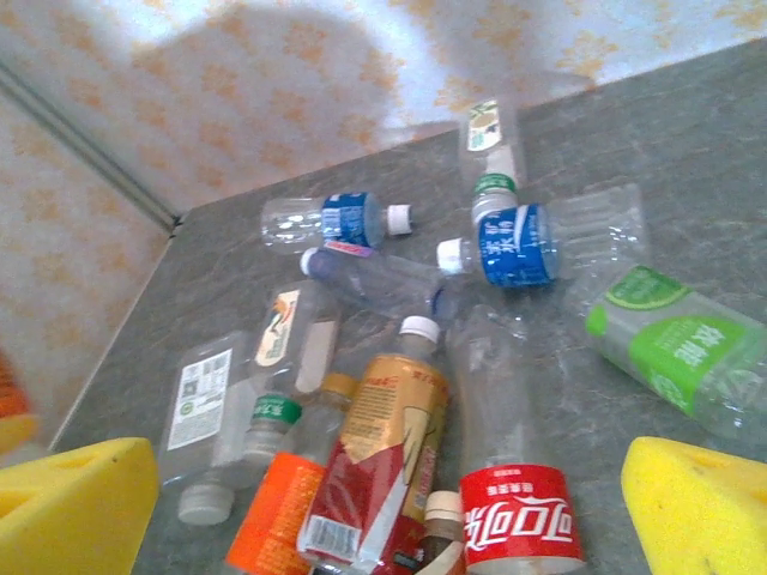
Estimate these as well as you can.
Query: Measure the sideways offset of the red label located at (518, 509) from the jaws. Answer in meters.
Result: My estimate is 0.067 m right.
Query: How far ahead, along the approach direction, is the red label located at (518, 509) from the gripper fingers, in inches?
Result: 3.8 in along the approach axis.
